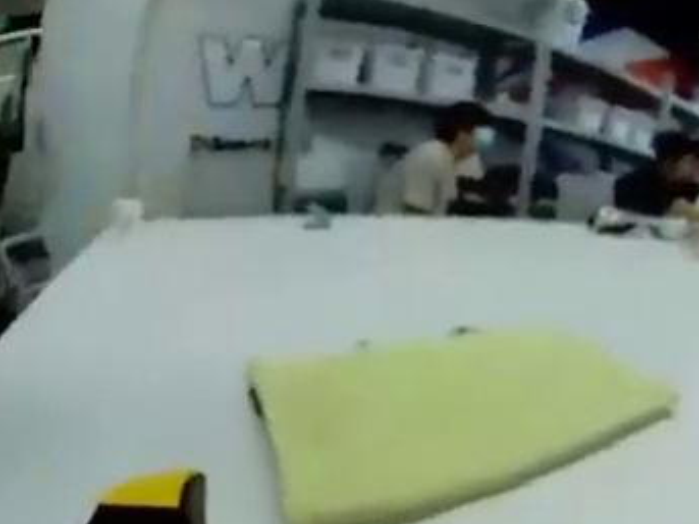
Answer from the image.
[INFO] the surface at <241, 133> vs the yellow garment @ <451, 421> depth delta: 2.4 m
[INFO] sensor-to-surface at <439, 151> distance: 1.8 m
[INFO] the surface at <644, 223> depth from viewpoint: 1.3 m
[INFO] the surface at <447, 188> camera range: 1.9 m
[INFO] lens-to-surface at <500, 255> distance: 0.9 m
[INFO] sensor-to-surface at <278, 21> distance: 2.5 m
